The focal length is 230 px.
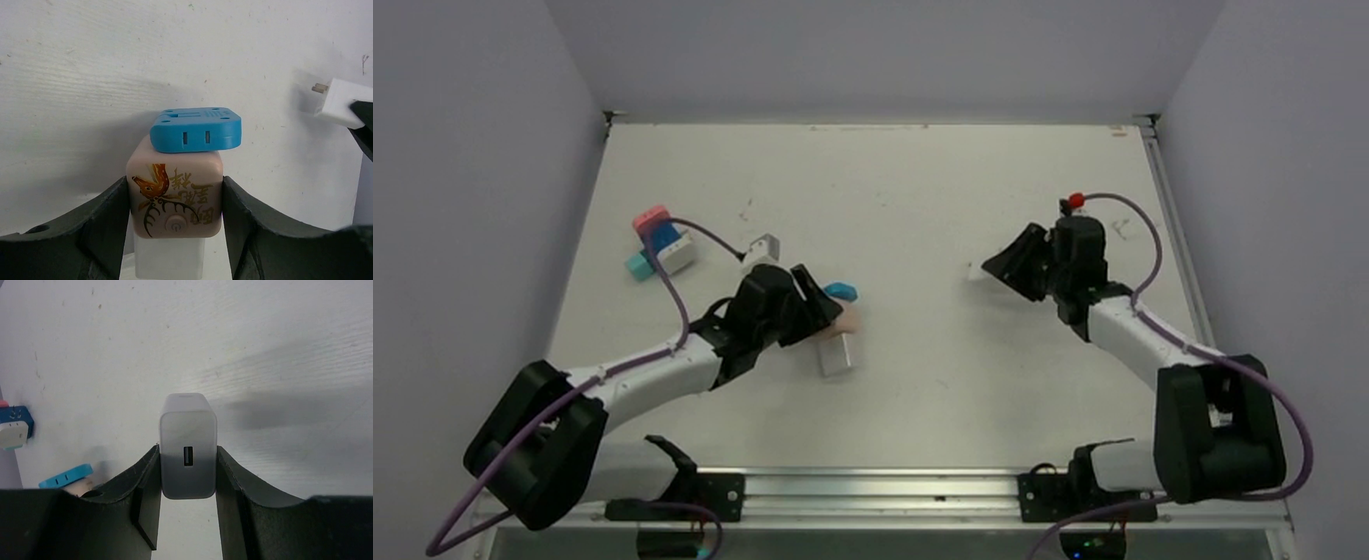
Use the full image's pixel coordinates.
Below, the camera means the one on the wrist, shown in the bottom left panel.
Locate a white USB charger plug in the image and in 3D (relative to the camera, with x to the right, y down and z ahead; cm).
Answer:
[187, 449], at (-0.2, 1.4, 12.4)

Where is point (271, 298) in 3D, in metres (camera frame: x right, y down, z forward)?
(0.062, -0.096, 0.174)

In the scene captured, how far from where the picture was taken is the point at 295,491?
185 mm

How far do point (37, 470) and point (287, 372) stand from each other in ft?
2.062

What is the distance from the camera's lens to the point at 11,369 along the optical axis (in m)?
0.579

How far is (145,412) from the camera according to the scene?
28.3cm

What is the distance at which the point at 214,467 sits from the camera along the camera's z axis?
0.127 m

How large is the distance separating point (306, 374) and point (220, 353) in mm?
76

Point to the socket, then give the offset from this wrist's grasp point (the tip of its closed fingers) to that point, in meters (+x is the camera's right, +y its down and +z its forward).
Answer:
(82, 485), offset (-0.152, 0.069, 0.172)

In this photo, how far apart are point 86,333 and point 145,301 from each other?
5.29 inches

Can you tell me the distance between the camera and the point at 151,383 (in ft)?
0.883

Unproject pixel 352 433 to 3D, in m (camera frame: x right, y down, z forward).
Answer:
(0.111, 0.006, 0.156)

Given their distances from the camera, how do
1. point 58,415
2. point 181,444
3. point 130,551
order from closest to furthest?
point 130,551 < point 181,444 < point 58,415

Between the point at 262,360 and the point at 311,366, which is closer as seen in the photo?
the point at 311,366

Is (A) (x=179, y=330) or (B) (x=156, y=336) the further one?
(B) (x=156, y=336)

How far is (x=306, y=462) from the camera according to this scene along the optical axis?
17.7cm

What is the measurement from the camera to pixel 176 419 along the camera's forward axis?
12.0cm

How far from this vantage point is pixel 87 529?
0.047m

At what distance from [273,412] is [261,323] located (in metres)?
0.072
